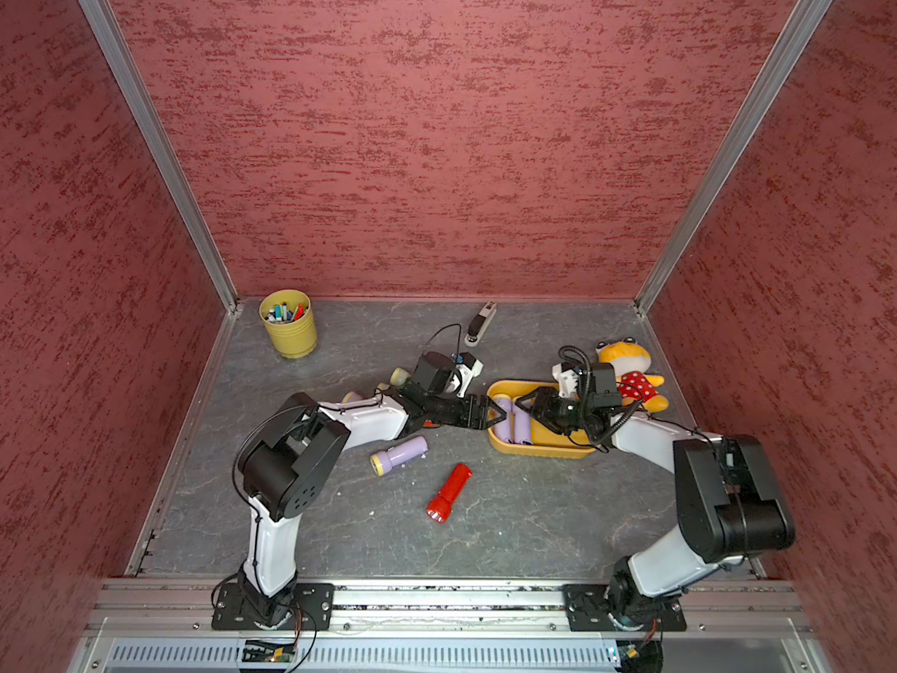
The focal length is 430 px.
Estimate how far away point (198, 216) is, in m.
1.040
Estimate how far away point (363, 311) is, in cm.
121.1
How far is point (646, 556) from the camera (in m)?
0.629
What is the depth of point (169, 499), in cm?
89.9
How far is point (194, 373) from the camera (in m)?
1.092
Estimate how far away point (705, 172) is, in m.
0.962
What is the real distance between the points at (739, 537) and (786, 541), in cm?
5.4
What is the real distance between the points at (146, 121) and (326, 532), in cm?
88.3
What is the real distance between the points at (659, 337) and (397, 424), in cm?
89.9
